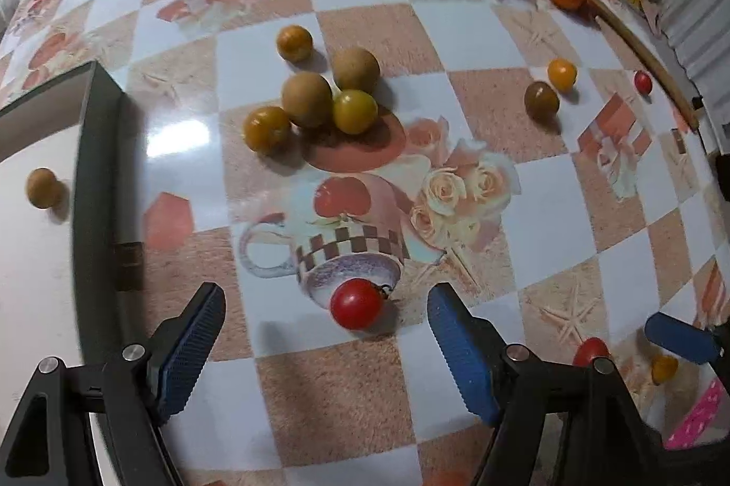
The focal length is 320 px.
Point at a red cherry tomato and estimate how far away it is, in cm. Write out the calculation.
Position in the image: (355, 305)
Edges: (334, 291), (377, 316)
Span in pixels = √((377 − 334)² + (316 − 291)²) = 50 px
True span ≈ 2.0 cm
Depth = focal length × true span ÷ span in pixels = 320 × 2.0 ÷ 50 = 12.8 cm
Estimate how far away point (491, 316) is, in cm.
13.5
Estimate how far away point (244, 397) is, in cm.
12.9
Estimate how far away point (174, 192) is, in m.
0.155
